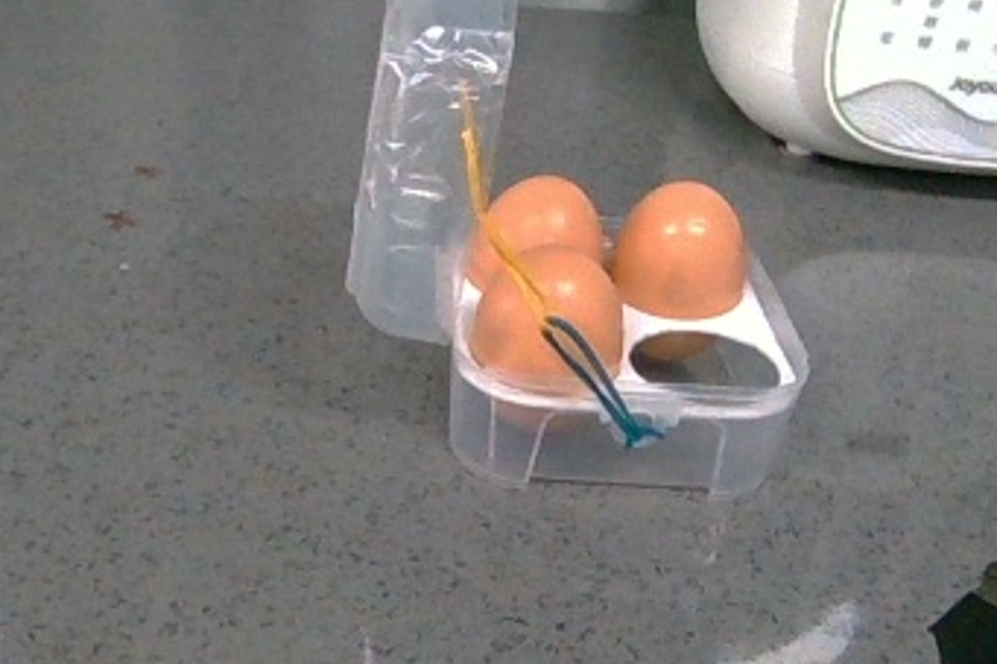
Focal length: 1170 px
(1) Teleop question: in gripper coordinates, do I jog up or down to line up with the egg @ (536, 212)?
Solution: down
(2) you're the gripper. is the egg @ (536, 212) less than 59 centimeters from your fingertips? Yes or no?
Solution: yes
